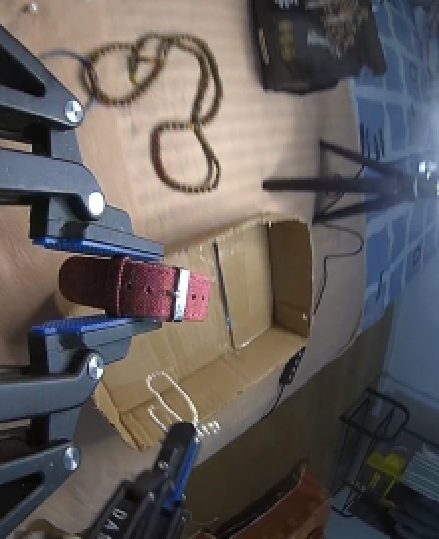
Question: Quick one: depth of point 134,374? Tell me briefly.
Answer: Its depth is about 11.5 inches.

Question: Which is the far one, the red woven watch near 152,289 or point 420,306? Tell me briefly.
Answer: Point 420,306 is the more distant one.

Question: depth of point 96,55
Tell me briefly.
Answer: Around 7.8 inches.

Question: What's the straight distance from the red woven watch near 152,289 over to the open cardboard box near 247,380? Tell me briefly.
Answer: About 10.4 inches.

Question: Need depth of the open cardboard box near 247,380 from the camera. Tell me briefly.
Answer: Depth: 13.0 inches.

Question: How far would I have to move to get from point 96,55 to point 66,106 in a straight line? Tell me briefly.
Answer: Straight line: 8.2 inches.

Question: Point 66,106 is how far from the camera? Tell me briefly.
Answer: Its depth is about 2.6 inches.

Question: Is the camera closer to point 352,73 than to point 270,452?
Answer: yep

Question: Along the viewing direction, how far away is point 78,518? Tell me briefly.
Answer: Approximately 11.3 inches.

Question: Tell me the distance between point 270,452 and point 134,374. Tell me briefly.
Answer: Close to 47.1 inches.

